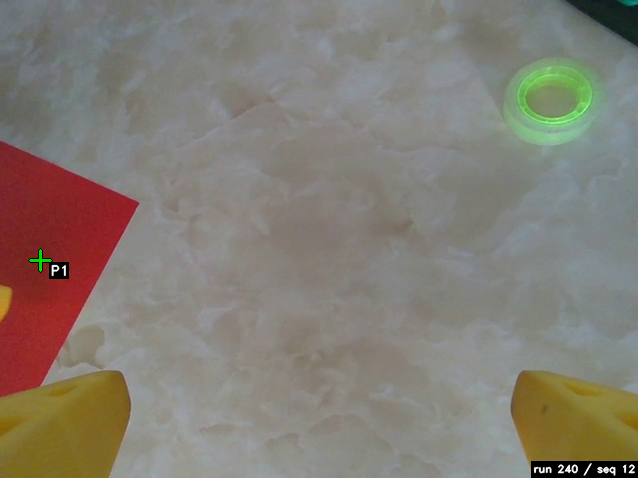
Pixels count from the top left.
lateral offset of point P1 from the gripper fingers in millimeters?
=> left by 206 millimetres
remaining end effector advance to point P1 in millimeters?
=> 185 millimetres
